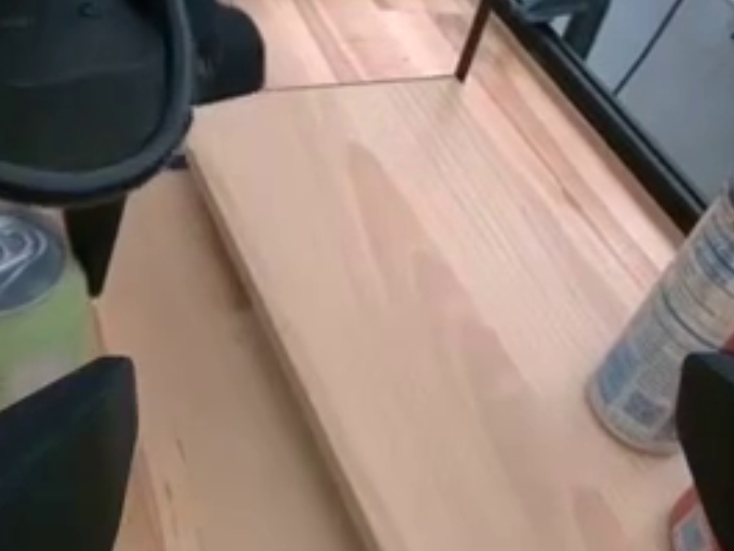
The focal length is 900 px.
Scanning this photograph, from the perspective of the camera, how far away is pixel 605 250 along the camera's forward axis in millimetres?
550

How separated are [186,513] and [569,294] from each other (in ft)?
0.729

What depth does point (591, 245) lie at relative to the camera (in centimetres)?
51.4

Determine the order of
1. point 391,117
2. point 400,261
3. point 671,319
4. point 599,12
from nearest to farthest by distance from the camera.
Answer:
1. point 671,319
2. point 400,261
3. point 391,117
4. point 599,12

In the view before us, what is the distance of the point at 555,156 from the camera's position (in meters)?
0.638

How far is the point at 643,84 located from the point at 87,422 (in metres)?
2.533

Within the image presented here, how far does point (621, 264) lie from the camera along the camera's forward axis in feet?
1.860

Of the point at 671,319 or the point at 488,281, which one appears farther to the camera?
the point at 488,281

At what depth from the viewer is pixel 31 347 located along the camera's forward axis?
0.977ft

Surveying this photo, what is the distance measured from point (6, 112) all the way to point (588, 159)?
0.509 m

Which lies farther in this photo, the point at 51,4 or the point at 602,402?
the point at 602,402

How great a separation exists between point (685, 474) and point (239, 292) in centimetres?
23.5

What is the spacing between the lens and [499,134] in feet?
1.898

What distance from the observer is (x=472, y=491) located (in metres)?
0.377

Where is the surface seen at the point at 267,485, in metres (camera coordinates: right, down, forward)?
(-0.045, 0.094, 0.404)

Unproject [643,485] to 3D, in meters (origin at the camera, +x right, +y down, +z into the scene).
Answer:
(0.120, 0.091, 0.399)

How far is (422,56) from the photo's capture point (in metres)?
0.687

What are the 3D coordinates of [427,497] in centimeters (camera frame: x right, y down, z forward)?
(2.4, 8.9, 36.9)

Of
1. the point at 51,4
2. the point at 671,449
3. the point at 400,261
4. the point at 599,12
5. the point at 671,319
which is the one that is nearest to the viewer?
the point at 51,4

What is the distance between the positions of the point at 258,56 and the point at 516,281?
8.69 inches

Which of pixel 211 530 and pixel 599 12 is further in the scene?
pixel 599 12

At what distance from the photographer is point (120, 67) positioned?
0.679ft

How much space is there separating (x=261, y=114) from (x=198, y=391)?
172mm
